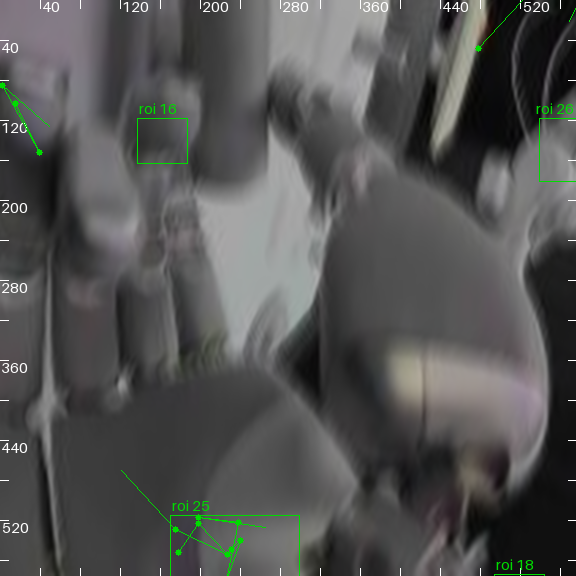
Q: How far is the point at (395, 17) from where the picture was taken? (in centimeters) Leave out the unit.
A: 35.1
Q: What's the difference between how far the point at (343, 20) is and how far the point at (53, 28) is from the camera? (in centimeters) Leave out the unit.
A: 14.6
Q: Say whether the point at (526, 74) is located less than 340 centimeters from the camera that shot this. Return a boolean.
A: true
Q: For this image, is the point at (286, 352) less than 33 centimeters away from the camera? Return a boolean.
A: false
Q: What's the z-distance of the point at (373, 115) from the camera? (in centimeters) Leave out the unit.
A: 40.5
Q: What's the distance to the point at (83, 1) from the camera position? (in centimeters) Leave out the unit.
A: 8.5
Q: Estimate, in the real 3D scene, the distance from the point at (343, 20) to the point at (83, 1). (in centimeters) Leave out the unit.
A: 19.6
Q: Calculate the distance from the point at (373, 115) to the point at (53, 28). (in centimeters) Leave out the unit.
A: 38.2
